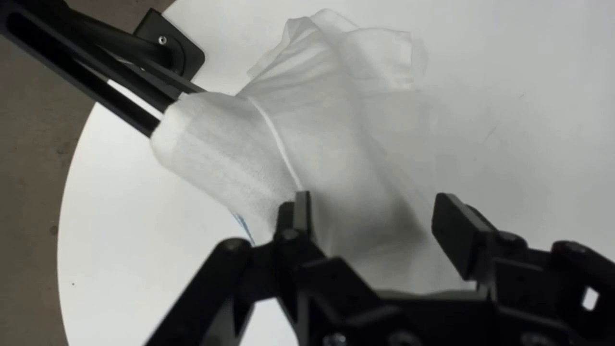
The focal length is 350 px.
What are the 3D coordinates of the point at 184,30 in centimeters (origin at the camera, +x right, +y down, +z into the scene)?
(-14.7, -17.1, 42.0)

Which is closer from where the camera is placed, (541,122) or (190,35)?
(541,122)

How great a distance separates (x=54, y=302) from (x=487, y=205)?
1.704 metres

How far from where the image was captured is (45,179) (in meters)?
1.364

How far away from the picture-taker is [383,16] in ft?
1.269

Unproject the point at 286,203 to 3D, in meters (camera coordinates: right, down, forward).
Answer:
(-0.010, 0.013, 0.159)

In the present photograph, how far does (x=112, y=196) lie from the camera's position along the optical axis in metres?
0.462

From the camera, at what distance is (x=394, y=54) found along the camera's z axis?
0.379 metres

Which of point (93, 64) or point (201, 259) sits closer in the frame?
point (93, 64)

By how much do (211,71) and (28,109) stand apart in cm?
130.1

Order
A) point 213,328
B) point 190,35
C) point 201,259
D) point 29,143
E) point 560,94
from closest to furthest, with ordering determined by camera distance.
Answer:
1. point 213,328
2. point 560,94
3. point 190,35
4. point 201,259
5. point 29,143

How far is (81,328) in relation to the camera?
1.616 feet

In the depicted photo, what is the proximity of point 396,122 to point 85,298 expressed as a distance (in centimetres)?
47.4

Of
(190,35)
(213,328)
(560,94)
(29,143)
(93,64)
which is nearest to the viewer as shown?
(213,328)

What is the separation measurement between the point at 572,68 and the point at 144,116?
0.414 m

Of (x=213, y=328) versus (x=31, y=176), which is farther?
(x=31, y=176)

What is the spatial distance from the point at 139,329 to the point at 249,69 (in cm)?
37.9

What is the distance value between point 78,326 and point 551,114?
0.654 metres

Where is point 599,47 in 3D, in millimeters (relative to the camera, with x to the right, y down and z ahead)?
(301, -131, 365)

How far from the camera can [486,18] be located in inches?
14.74

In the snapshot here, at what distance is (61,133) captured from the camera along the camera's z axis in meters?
1.322

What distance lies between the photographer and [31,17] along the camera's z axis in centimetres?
17.5

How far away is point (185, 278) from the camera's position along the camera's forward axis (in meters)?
0.463
